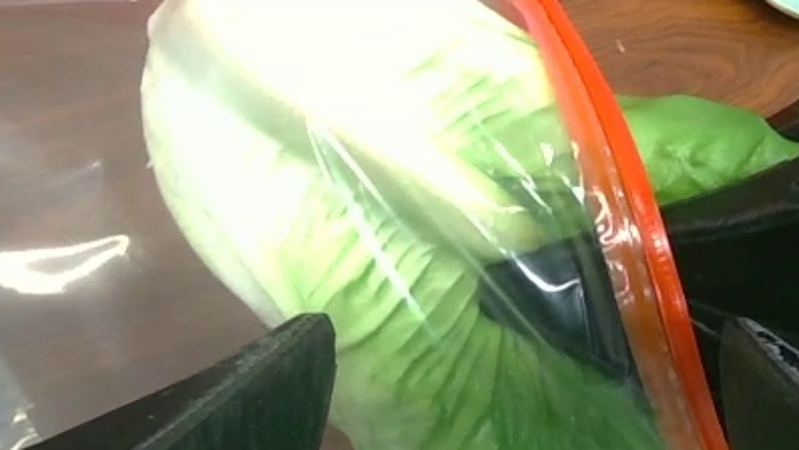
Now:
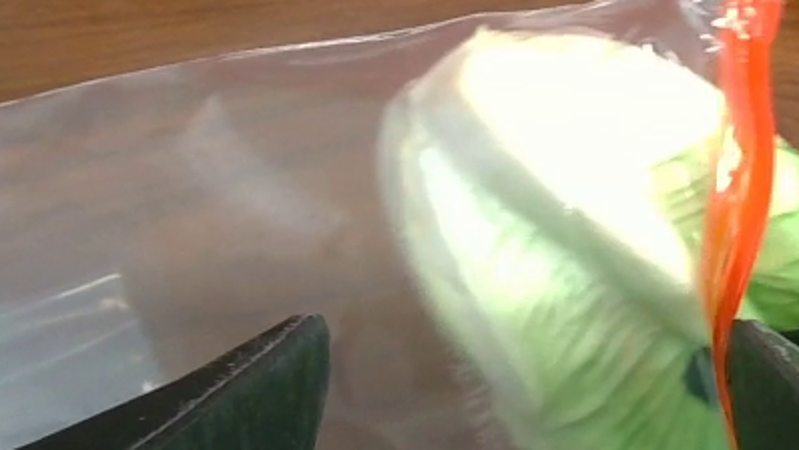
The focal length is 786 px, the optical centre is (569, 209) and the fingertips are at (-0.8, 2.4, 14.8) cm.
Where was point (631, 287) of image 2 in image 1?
[388, 197]
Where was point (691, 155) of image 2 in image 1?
[442, 59]
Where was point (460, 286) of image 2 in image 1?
[209, 212]
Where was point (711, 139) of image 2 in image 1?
[462, 40]
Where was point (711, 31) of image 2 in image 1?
out of view
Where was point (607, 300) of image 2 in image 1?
[372, 218]
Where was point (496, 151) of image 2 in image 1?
[225, 66]
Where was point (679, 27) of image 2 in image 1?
out of view
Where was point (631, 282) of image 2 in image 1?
[385, 191]
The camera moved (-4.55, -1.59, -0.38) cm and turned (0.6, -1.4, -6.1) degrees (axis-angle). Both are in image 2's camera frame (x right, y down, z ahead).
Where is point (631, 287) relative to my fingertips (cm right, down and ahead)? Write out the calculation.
Match in image 1: (388, 197)
Lens distortion: small
With the camera's turn undone = (388, 197) rotated by (-0.6, 1.4, 6.1) degrees = (410, 187)
Disparity in x = 410 - 631 = -221 px
Pixels from centre = 410 - 569 = -159 px
Depth = (focal length × move right - pixels from centre × move ahead) / disparity = (786 × (-4.55) - (-159) × (-0.38)) / (-221) = (-3576.3 - 60.42) / (-221) = -3636.72 / (-221) = 16.5 cm
Right of the camera = (x - centre x) × depth / focal length = (631 - 569) × 16.5 / 786 = 1.3 cm
Down from the camera = (y - centre y) × depth / focal length = (287 - 209) × 16.5 / 786 = 1.6 cm
Offset = (right, down, depth) - fingertips = (1.3, 1.6, 16.5) - (-0.8, 2.4, 14.8) = (2.1, -0.8, 1.7) cm
Between the fingers? no
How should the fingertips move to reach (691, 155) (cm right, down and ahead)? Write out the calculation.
Match in image 1: (442, 59)
Lens distortion: small
With the camera's turn undone = (442, 59) rotated by (-0.6, 1.4, 6.1) degrees = (478, 56)
Disparity in x = 478 - 691 = -213 px
Pixels from centre = 478 - 569 = -91 px
Depth = (focal length × move right - pixels from centre × move ahead) / disparity = (786 × (-4.55) - (-91) × (-0.38)) / (-213) = (-3576.3 - 34.58) / (-213) = -3610.88 / (-213) = 17.0 cm
Right of the camera = (x - centre x) × depth / focal length = (691 - 569) × 17.0 / 786 = 2.6 cm
Down from the camera = (y - centre y) × depth / focal length = (155 - 209) × 17.0 / 786 = -1.2 cm
Offset = (right, down, depth) - fingertips = (2.6, -1.2, 17.0) - (-0.8, 2.4, 14.8) = (3.4, -3.6, 2.2) cm
Between the fingers? no
